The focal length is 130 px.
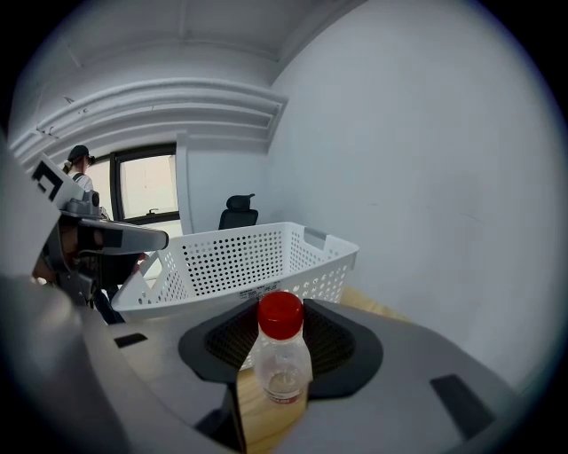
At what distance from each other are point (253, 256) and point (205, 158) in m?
1.401

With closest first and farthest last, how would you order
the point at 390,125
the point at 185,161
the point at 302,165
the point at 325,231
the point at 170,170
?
the point at 390,125 < the point at 325,231 < the point at 302,165 < the point at 185,161 < the point at 170,170

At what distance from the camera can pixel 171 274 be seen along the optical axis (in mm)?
239

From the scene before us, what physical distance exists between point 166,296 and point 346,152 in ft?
3.094

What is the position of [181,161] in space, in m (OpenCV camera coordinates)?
(-1.045, -0.723, 1.098)

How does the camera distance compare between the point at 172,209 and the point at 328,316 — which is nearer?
the point at 328,316

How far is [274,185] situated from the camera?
141.9cm

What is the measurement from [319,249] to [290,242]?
0.120m

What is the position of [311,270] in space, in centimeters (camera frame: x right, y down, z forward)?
(3.5, 4.8, 16.2)

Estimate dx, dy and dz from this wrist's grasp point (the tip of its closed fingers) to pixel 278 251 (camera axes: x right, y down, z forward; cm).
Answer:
(-0.8, 0.8, 31.1)

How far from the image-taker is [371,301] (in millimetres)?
386

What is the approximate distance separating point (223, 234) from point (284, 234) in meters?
0.179

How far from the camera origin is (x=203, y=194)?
130.5 cm

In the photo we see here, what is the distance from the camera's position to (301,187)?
1.052 m

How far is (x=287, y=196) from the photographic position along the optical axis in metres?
1.228

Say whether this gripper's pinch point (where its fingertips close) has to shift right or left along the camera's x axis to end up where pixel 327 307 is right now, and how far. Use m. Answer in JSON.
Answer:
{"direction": "right", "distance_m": 0.038}

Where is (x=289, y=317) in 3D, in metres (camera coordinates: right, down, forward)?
(0.005, 0.060, 0.085)

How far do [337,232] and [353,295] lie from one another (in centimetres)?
45.0

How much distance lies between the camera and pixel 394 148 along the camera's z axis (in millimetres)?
442

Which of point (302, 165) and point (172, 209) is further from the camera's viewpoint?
point (172, 209)

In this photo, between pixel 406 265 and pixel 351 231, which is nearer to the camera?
pixel 406 265

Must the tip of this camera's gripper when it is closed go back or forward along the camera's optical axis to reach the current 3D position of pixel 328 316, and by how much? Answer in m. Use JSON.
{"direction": "back", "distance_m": 0.035}

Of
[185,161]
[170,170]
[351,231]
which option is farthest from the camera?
[170,170]

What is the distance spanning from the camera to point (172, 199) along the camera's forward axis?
1352 mm

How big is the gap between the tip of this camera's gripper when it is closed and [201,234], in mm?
292

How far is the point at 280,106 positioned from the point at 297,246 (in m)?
1.534

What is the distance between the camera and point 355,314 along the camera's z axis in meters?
0.070
